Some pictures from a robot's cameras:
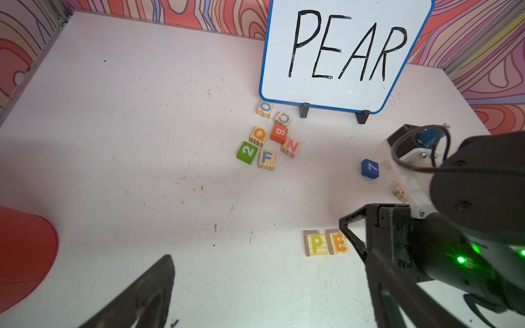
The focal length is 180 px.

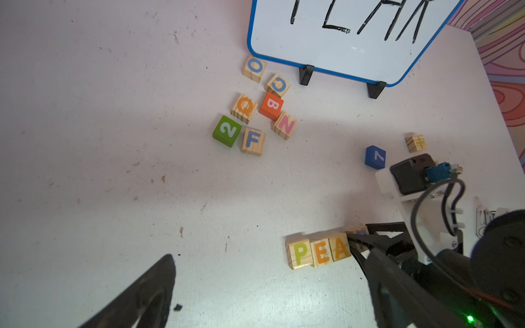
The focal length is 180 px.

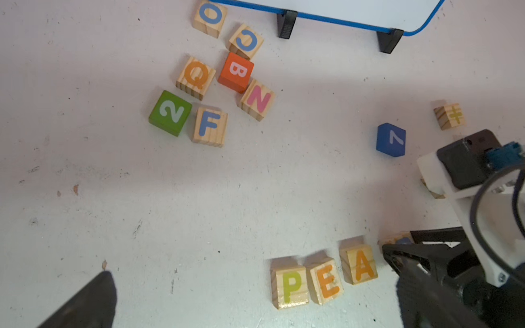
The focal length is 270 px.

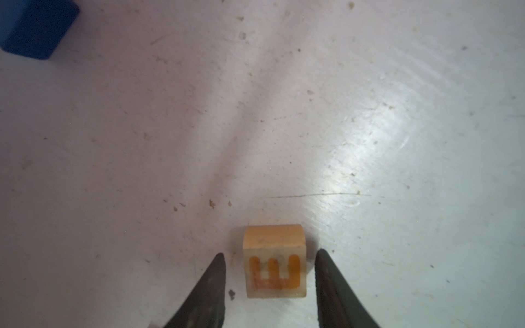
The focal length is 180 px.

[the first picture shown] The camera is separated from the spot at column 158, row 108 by 35.6 centimeters.
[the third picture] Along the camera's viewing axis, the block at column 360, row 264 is 28.9 centimeters out.
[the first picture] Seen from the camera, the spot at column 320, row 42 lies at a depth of 34.5 centimeters.
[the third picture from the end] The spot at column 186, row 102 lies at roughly 25.8 centimeters from the camera.
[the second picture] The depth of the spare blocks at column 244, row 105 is 26.6 centimeters.
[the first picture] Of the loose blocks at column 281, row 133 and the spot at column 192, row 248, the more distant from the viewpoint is the loose blocks at column 281, row 133.
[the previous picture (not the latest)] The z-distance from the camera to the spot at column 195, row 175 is 25.6 centimeters.
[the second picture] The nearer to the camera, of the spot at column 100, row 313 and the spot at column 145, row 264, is the spot at column 100, row 313.
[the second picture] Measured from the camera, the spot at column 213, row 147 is 25.4 centimeters away.
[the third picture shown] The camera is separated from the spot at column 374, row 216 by 31.9 centimeters.
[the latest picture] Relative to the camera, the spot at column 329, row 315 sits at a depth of 7.5 centimeters.
